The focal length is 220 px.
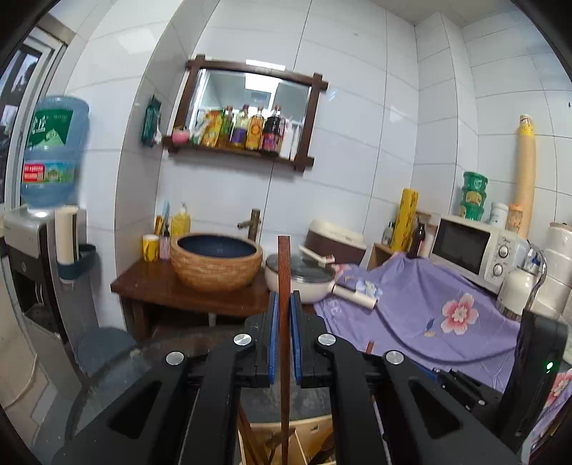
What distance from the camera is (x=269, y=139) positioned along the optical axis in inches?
36.69

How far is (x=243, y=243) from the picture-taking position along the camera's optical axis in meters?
1.005

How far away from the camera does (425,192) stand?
1113 millimetres

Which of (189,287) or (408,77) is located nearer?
(189,287)

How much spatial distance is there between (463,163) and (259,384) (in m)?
1.352

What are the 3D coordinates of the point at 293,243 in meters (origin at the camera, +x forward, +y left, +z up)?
(1.206, -0.045, -0.017)

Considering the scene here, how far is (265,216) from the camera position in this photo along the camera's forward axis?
1144 mm

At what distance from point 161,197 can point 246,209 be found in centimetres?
46.9

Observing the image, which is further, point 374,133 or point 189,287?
point 374,133

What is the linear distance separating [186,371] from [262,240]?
1115 mm

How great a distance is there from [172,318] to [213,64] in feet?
4.295

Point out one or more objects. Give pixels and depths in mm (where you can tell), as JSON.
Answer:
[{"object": "beige utensil basket", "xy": [311, 431]}, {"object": "water dispenser", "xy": [53, 150]}, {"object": "microwave", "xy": [471, 246], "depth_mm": 692}, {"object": "thin brown chopstick", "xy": [284, 264], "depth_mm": 113}]

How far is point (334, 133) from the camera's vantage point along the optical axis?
3.586 feet

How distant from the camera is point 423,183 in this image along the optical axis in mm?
1123

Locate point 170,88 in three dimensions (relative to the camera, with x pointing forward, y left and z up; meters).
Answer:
(0.777, 0.566, 0.750)

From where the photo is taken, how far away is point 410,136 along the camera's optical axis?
1167 millimetres

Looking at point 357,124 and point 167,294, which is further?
point 357,124

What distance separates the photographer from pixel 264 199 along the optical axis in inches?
44.07
